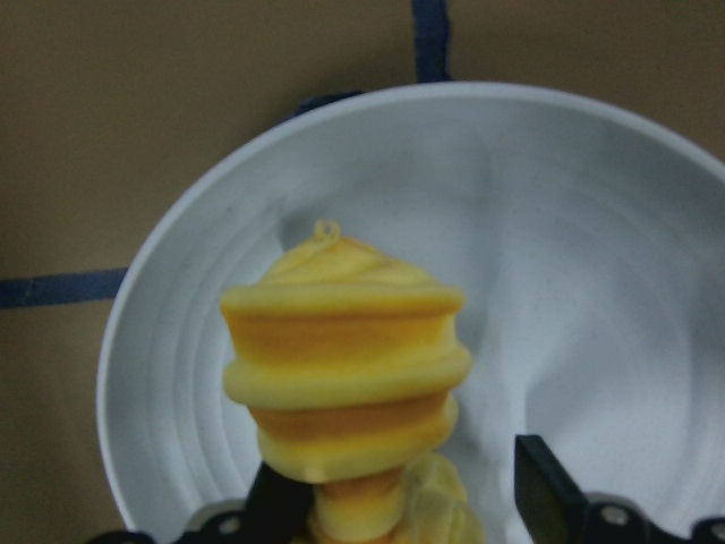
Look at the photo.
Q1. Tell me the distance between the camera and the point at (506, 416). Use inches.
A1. About 6.5 in.

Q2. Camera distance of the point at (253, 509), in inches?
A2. About 4.5 in.

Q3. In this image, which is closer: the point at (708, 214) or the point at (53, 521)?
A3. The point at (708, 214).

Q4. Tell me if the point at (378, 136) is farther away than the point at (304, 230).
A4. No.

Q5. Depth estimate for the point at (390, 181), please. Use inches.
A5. About 5.8 in.

